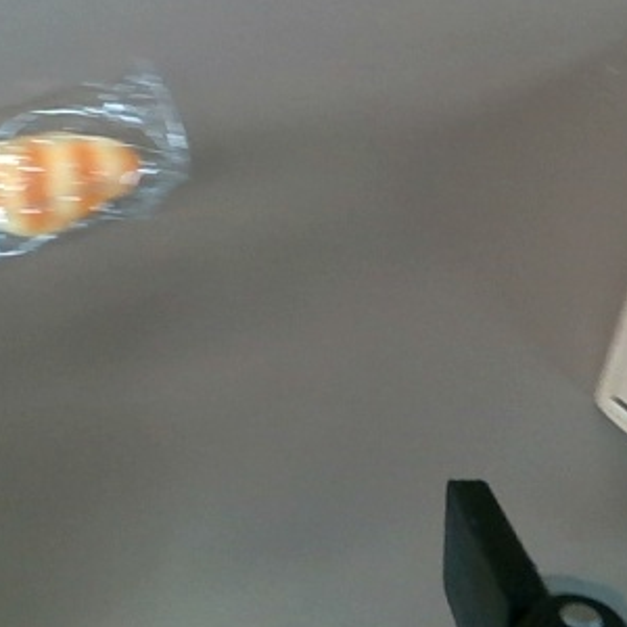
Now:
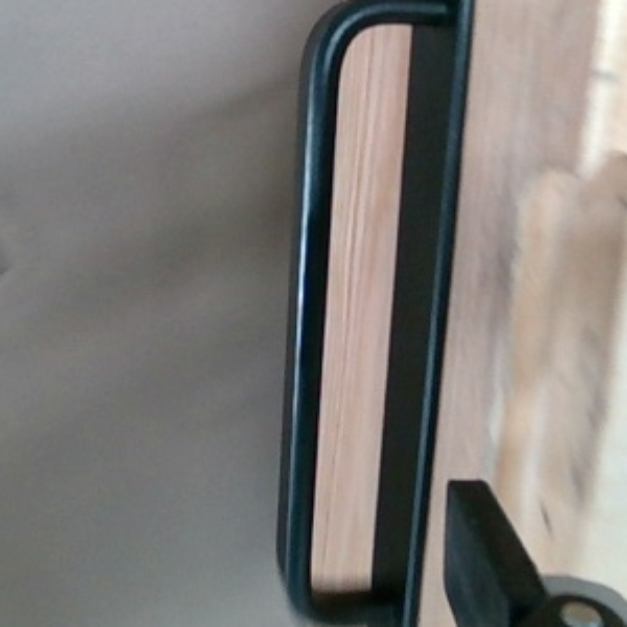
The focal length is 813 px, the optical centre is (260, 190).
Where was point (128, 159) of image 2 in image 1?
[302, 110]
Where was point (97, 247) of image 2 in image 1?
[262, 173]
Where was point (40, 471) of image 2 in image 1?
[176, 343]
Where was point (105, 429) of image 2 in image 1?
[233, 321]
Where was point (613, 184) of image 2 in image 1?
moved
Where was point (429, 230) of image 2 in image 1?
moved
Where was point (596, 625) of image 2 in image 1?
on the gripper
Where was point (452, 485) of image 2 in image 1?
on the gripper
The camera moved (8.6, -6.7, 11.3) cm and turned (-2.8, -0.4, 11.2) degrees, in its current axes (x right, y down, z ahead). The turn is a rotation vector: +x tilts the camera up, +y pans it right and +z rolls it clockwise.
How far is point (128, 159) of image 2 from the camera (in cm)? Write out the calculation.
Same point in image 1: (302, 110)
Lens distortion: small
Corrected for the turn = (302, 110) rotated by (2.8, 0.4, -11.2) degrees = (288, 63)
Shift in x = 288 - 128 = 160 px
Pixels from centre = 288 - 260 = 28 px
Depth = (focal length * move right - pixels from centre * move ahead) / shift = (813 * 8.6 - 28 * 11.3) / 160 = (6991.8 - 316.4) / 160 = 6675.4 / 160 = 41.7 cm
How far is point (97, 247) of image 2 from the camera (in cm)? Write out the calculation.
Same point in image 1: (262, 173)
Lens distortion: small
Corrected for the turn = (262, 173) rotated by (2.8, 0.4, -11.2) degrees = (260, 133)
Shift in x = 260 - 97 = 163 px
Pixels from centre = 260 - 260 = 0 px
Depth = (focal length * move right - pixels from centre * move ahead) / shift = (813 * 8.6 - 0 * 11.3) / 163 = (6991.8 - 0) / 163 = 6991.8 / 163 = 42.9 cm
